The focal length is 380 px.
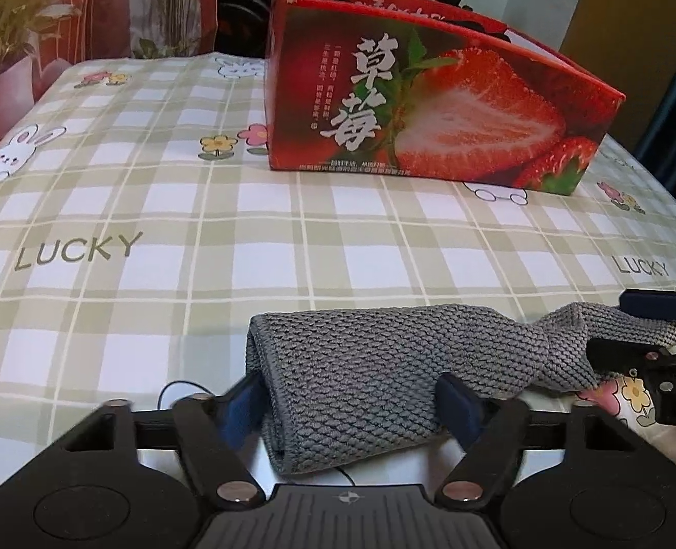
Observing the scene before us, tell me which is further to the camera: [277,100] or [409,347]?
[277,100]

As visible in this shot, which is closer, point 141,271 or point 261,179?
point 141,271

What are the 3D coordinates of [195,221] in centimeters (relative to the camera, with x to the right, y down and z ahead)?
(-9.0, -3.4, 22.9)

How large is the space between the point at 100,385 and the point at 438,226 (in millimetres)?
232

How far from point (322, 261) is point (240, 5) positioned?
1.042 m

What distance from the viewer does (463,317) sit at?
0.543 feet

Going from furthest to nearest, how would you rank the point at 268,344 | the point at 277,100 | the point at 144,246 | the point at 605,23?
the point at 605,23 → the point at 277,100 → the point at 144,246 → the point at 268,344

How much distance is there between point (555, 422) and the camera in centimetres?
8.2

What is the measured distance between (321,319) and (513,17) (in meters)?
1.331

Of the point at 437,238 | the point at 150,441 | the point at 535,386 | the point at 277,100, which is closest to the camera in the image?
the point at 150,441

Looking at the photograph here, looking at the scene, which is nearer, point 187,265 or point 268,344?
point 268,344

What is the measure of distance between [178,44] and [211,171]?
2.301 feet

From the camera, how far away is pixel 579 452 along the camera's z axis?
0.204ft

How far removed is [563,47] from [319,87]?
793 mm

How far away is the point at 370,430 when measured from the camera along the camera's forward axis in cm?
12.8

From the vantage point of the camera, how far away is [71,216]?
0.703 ft

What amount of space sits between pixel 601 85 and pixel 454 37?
15.3 centimetres

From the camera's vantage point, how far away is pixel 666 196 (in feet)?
1.453

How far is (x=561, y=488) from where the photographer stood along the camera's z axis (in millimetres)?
53

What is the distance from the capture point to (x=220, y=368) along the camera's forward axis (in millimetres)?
169

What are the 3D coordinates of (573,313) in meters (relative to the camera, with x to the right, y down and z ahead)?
(0.138, 0.022, 0.193)

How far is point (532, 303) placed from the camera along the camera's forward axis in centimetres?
23.0

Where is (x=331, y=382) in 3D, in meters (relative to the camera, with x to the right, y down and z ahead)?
(-0.002, 0.038, 0.132)
